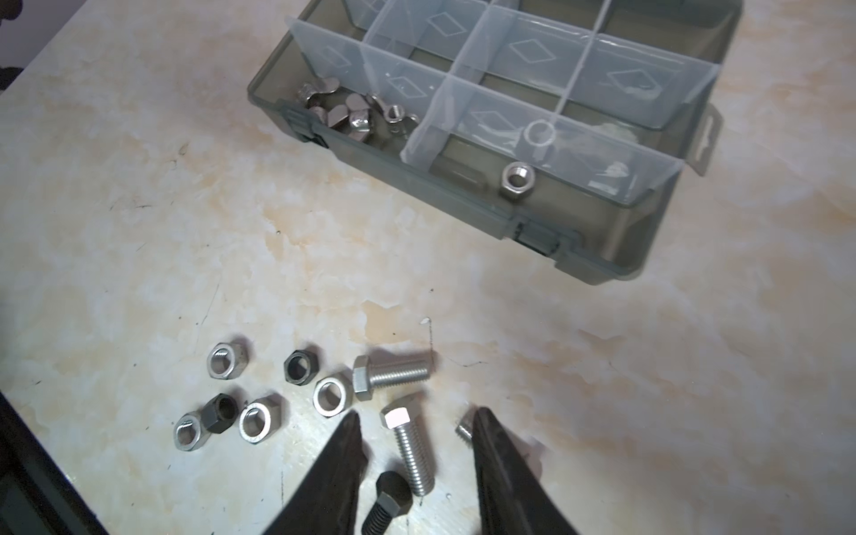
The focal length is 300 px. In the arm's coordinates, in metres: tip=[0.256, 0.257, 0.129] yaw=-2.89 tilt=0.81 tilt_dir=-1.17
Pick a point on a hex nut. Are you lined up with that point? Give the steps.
Hex nut: pixel (218, 417)
Spot straight below the gripper: (442, 393)
Offset right in the image ≈ -0.150 m
Offset up in the image ≈ -0.013 m
Image right, in the arm's axes = (cos(yaw), sin(yaw)) = (cos(-2.89), sin(-2.89)) = (-0.969, -0.249)
Image up, in the arm's axes = (-sin(yaw), cos(yaw)) = (0.249, -0.969)
Move = offset right * image right + offset up * image up = -0.150 * (-0.969, -0.249) + (-0.013) * (0.249, -0.969) = (0.142, 0.050) m
Goal = tip + move = (0.256, 0.257) + (0.142, 0.050) = (0.398, 0.307) m
Distance to move = sqrt(0.142^2 + 0.050^2) = 0.151 m
Lined up (within 0.02 m)? 0.151 >= 0.02, so no
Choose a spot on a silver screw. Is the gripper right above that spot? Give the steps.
Silver screw: pixel (399, 415)
Spot straight below the gripper: (442, 393)
Offset right in the image ≈ -0.024 m
Offset up in the image ≈ -0.010 m
Image right, in the arm's axes = (cos(yaw), sin(yaw)) = (cos(-2.89), sin(-2.89)) = (-0.969, -0.249)
Image up, in the arm's axes = (-sin(yaw), cos(yaw)) = (0.249, -0.969)
Move = offset right * image right + offset up * image up = -0.024 * (-0.969, -0.249) + (-0.010) * (0.249, -0.969) = (0.021, 0.016) m
Goal = tip + move = (0.256, 0.257) + (0.021, 0.016) = (0.277, 0.273) m
Distance to move = sqrt(0.021^2 + 0.016^2) = 0.026 m
Lined up (within 0.02 m)? 0.026 >= 0.02, so no
